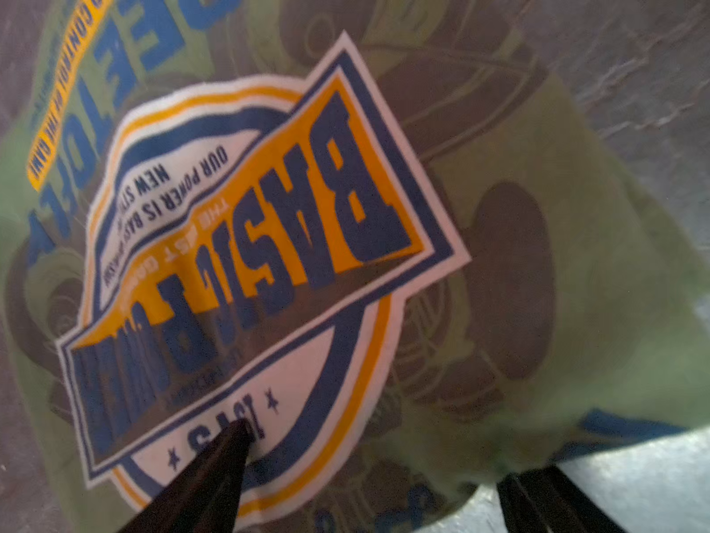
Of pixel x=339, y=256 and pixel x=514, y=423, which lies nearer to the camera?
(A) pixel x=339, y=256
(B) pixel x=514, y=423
(B)
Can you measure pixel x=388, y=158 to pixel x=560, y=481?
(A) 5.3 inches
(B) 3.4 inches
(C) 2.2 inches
(B)
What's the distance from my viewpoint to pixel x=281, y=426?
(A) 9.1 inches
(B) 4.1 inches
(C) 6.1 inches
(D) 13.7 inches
(B)
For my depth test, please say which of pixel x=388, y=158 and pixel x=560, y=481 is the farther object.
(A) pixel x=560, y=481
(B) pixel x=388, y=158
(B)
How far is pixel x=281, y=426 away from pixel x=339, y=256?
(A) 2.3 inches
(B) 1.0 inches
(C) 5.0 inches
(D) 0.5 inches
(A)
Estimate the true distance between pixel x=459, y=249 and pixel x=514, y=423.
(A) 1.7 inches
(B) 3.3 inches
(A)
